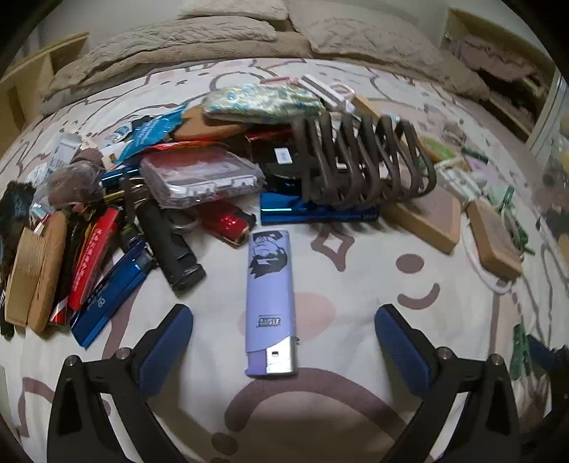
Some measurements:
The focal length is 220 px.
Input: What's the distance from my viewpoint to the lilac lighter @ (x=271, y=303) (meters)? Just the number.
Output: 0.099
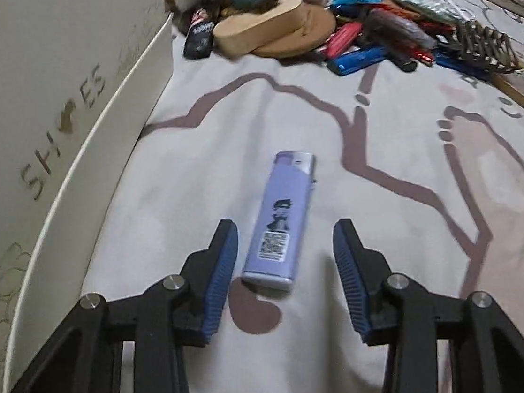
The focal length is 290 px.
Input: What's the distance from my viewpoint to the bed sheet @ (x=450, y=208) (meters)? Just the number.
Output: 0.159
